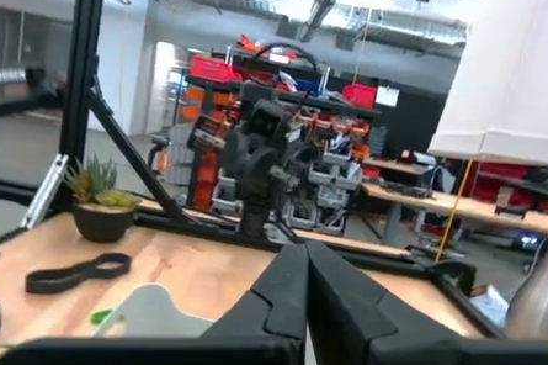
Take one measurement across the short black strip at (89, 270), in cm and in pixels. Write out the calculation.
Physical span ≈ 14.4 cm
Edges: (26, 287), (129, 261)
Apparent span = √((129 - 26)² + (287 - 261)²) = 106 px
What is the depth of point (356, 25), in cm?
472.3
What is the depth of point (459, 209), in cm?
232.3
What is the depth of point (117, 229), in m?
0.64
